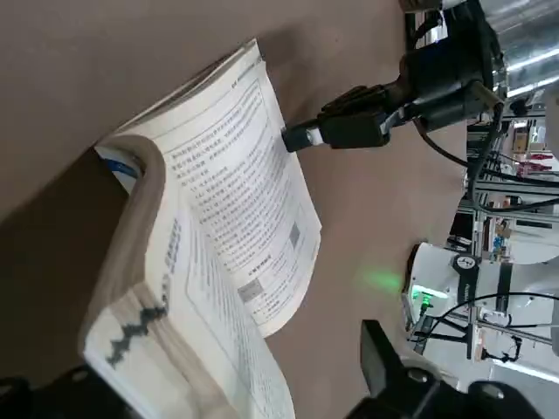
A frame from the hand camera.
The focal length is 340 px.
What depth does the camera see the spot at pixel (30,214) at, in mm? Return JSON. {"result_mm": 179}
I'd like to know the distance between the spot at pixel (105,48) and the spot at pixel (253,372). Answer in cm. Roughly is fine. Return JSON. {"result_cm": 20}
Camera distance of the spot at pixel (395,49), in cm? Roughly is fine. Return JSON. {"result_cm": 56}
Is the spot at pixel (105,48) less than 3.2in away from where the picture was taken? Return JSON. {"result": false}
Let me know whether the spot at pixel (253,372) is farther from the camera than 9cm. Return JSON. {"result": true}
